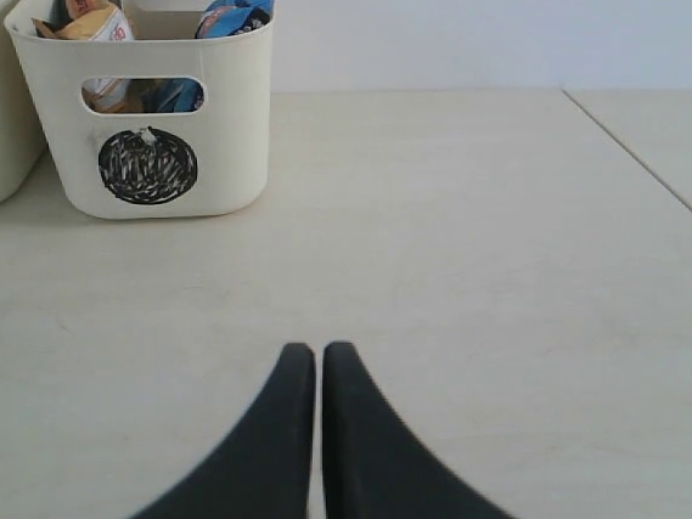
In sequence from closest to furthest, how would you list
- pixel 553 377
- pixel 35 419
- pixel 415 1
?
1. pixel 35 419
2. pixel 553 377
3. pixel 415 1

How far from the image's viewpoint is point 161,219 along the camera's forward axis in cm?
46.4

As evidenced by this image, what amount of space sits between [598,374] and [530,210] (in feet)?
0.56

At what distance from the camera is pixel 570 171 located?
552 mm

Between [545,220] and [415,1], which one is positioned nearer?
[545,220]

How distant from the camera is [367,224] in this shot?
47.1 cm

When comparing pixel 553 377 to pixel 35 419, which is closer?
pixel 35 419

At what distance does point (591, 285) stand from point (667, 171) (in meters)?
0.21

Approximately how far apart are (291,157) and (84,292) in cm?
23.0

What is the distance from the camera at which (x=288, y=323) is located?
1.251ft

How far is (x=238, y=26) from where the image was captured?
0.45m

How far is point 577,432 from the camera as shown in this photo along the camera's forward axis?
13.03 inches

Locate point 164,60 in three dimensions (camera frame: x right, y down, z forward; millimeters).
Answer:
(-114, -126, 369)

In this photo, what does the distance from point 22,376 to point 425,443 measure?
0.23 meters

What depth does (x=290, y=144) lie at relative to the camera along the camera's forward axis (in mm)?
569

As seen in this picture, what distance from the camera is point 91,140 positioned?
1.328 feet

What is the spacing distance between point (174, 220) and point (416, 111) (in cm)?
30.4

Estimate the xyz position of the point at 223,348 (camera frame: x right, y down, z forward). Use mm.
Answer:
(-74, 53, 362)

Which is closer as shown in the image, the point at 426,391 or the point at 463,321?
the point at 426,391

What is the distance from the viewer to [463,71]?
67.5 centimetres

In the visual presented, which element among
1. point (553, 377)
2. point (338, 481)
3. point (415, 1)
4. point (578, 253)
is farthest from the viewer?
point (415, 1)

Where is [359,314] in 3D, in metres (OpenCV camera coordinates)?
(0.009, 0.035, 0.391)

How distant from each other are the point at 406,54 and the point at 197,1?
0.751 ft
